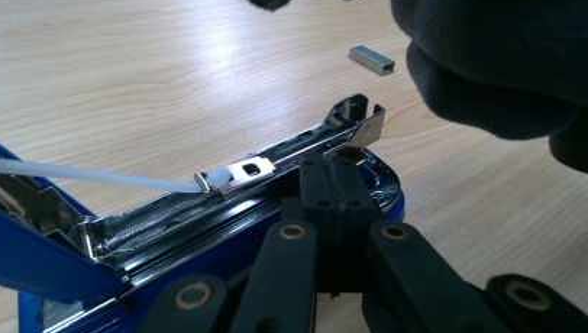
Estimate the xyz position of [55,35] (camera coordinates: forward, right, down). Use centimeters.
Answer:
(26.5, -20.3, -11.2)

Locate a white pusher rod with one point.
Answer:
[87, 173]

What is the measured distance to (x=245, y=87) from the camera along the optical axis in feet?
0.686

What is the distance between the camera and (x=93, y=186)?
0.456 feet

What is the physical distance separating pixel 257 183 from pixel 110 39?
250mm

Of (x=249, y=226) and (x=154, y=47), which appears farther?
(x=154, y=47)

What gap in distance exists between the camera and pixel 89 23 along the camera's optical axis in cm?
28.8

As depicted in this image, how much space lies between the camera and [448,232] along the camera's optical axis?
12.7cm

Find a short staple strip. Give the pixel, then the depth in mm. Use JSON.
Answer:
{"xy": [372, 60], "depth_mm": 230}

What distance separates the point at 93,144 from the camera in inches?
6.35

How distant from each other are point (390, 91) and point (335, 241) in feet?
0.523

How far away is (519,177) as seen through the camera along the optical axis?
0.152 metres

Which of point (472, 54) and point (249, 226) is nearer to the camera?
point (472, 54)

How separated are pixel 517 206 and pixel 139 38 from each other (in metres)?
0.293

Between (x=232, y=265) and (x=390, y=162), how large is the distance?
0.328 feet

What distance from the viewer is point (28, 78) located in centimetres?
21.0

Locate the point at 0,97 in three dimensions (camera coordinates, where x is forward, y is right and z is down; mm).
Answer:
(191, -180, -42)

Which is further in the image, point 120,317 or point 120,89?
point 120,89

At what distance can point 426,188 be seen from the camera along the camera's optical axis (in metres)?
0.144
